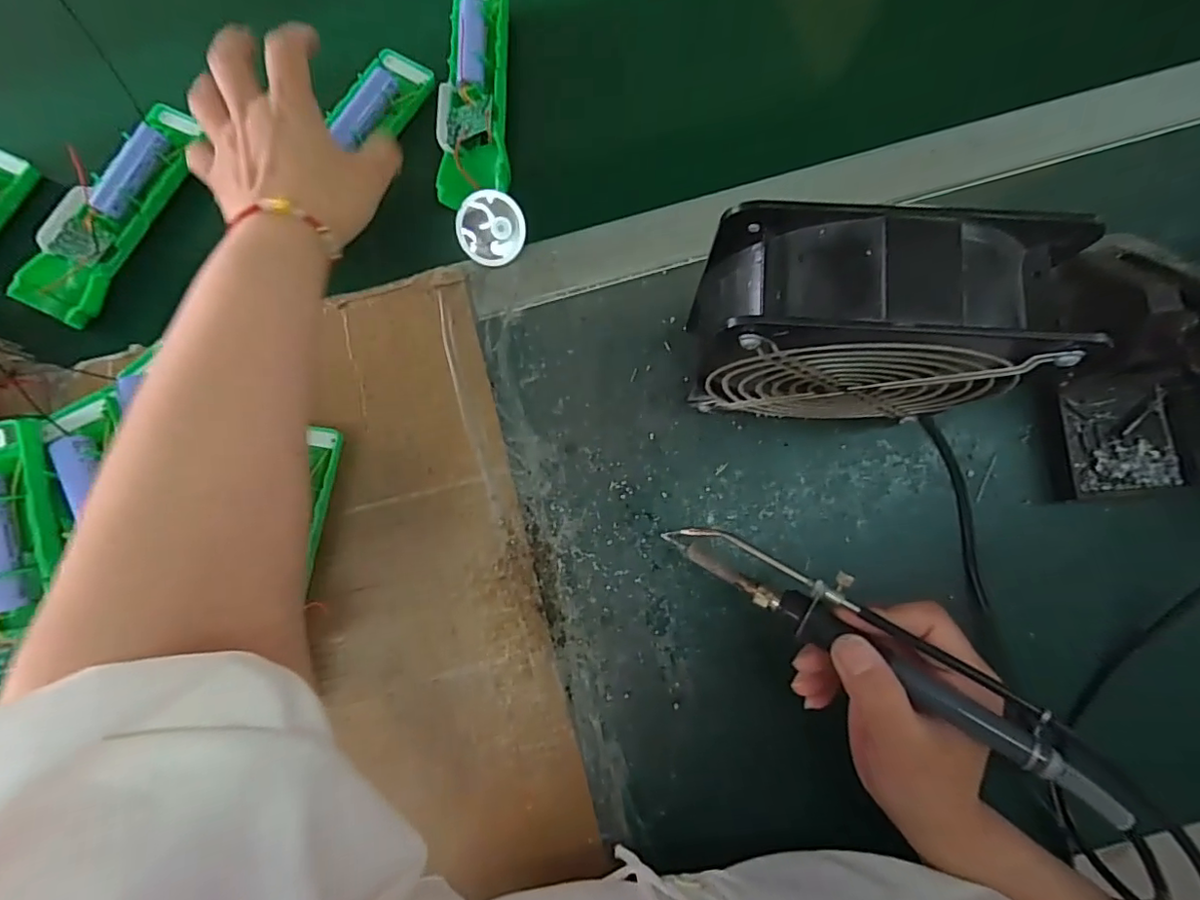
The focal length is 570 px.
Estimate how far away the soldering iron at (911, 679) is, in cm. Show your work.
Opposite edges: (690, 529), (1135, 825)
Actual size parallel to the image plane ≈ 24.6 cm
Apparent size = √((1135 - 690)² + (825 - 529)²) = 534 px
Depth = focal length × actual size / apparent size = 570 × 24.6 / 534 = 26.3 cm
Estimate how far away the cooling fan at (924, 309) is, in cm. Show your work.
Opposite edges: (689, 331), (1105, 333)
Actual size parallel to the image plane ≈ 20.9 cm
Apparent size = √((1105 - 689)² + (333 - 331)²) = 416 px
Depth = focal length × actual size / apparent size = 570 × 20.9 / 416 = 28.6 cm
